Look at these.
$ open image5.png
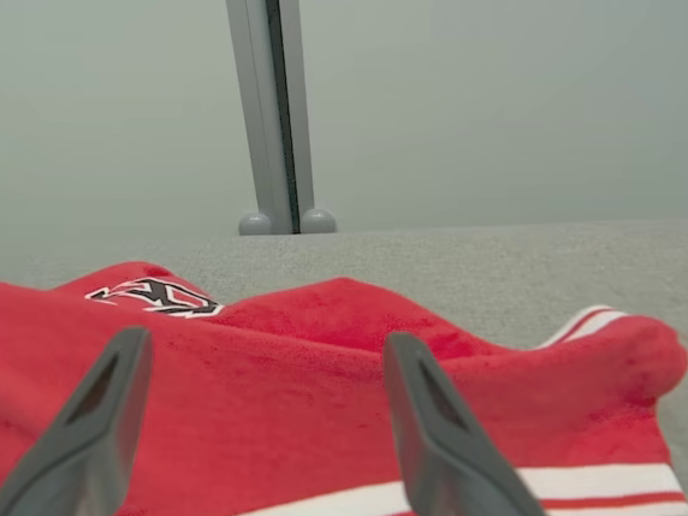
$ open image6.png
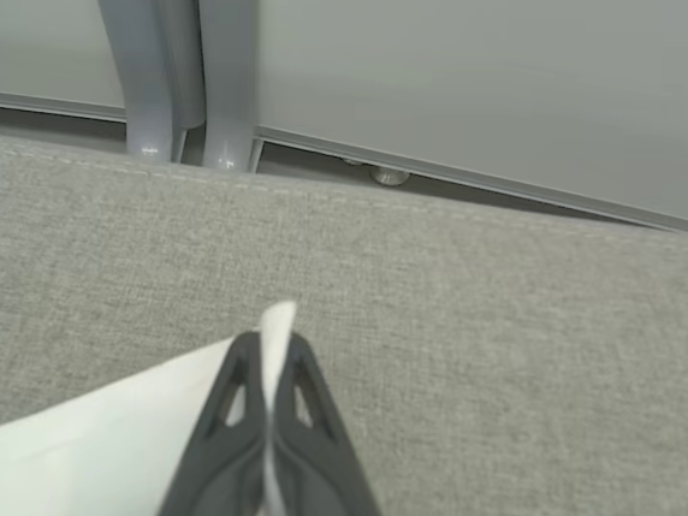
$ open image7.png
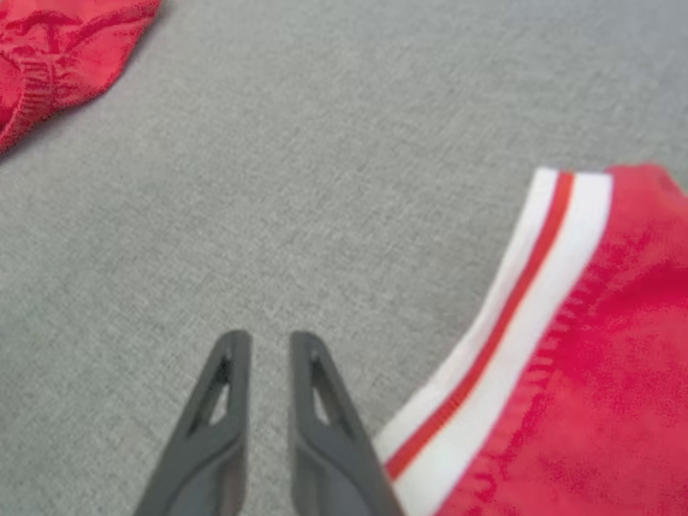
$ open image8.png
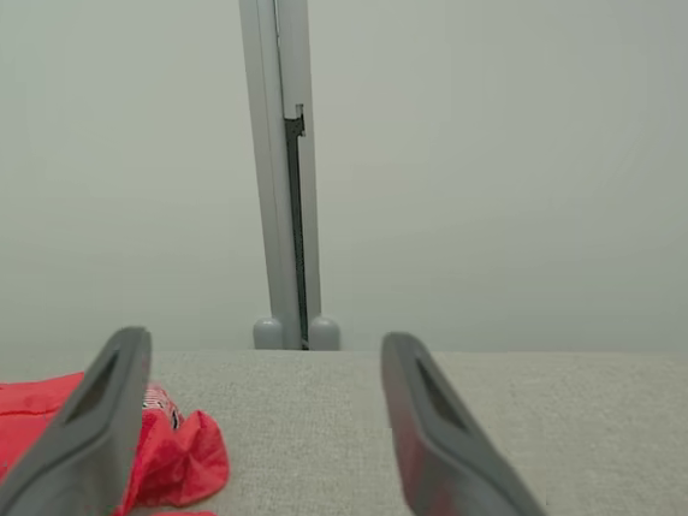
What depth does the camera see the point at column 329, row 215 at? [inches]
27.0
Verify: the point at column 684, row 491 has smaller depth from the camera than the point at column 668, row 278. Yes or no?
yes
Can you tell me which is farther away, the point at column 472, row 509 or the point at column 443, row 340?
point at column 443, row 340
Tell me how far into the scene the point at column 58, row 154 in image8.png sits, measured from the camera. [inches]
26.4
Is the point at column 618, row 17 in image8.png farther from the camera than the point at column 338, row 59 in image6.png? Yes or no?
yes
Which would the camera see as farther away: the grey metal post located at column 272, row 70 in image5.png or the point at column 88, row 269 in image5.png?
grey metal post located at column 272, row 70 in image5.png
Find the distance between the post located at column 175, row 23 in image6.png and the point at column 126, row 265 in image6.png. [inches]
11.5
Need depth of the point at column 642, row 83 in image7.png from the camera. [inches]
8.4
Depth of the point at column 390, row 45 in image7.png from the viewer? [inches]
10.7
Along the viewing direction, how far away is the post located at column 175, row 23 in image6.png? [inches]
15.6
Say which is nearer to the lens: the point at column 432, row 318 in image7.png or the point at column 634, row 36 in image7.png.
point at column 432, row 318 in image7.png
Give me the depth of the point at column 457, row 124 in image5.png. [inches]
23.8
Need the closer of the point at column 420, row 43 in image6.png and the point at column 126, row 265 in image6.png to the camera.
point at column 126, row 265 in image6.png
